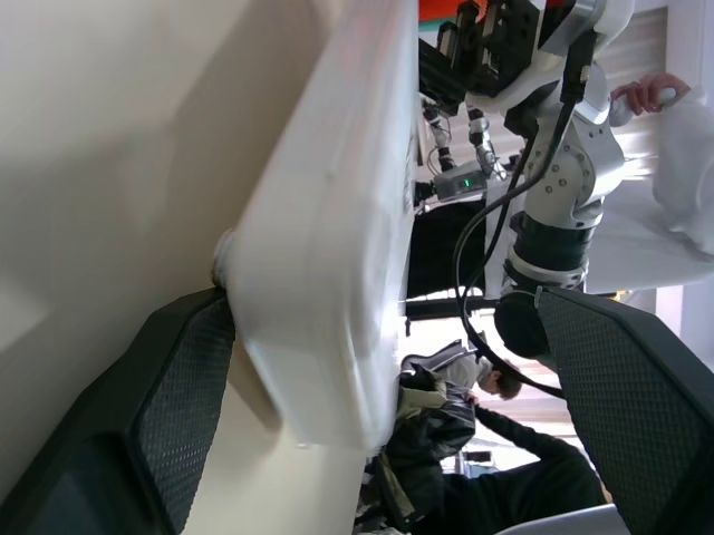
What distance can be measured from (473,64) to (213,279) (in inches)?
8.60

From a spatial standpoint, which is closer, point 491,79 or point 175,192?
point 175,192

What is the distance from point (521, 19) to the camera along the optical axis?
23.4 centimetres

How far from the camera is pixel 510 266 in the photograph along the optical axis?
35.2cm

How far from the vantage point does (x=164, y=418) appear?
0.063m

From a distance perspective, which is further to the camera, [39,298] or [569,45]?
[569,45]

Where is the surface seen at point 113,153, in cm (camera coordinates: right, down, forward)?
(-4.3, -2.1, 7.8)

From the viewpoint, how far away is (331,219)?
2.99 inches

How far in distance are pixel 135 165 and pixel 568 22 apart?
0.684ft

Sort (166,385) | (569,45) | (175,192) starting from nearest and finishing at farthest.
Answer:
(166,385) < (175,192) < (569,45)

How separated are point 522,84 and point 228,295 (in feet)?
0.762

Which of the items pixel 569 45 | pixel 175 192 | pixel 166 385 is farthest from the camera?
pixel 569 45

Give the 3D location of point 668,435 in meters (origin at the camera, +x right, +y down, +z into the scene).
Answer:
(0.043, 0.023, 0.060)

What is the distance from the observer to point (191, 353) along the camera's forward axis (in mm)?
71

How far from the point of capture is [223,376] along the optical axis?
0.277ft

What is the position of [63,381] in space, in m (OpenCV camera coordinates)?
(-0.047, 0.018, 0.069)

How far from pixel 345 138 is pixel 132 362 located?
0.188 feet

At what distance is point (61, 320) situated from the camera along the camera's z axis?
69 mm

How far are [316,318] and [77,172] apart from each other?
46 millimetres

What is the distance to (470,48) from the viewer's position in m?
0.246

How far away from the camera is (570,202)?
11.37 inches

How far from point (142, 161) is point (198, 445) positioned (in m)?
0.054
